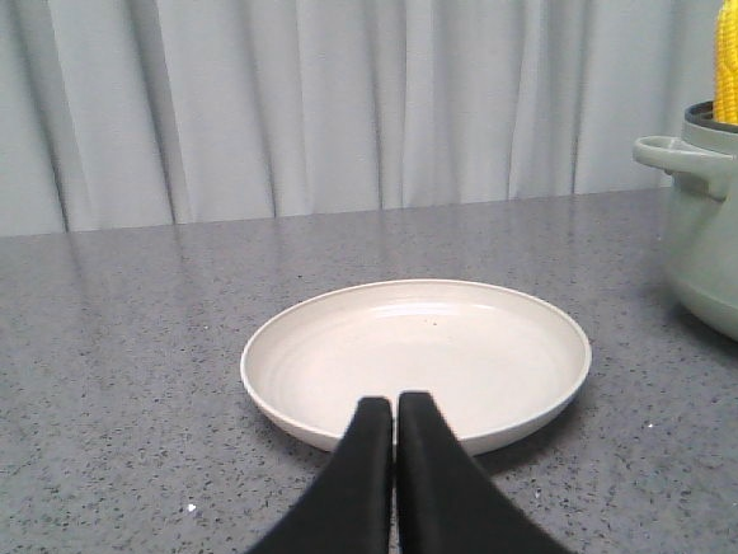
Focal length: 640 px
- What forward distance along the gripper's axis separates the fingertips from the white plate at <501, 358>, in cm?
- Along the gripper's pointing direction, the white plate at <501, 358> lies ahead of the fingertips by 23.7 centimetres.
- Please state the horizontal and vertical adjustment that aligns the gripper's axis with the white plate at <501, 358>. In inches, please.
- In the gripper frame, pointing the fingers straight at the white plate at <501, 358> calls for a shift of 2.7 inches to the right and 4.5 inches down.
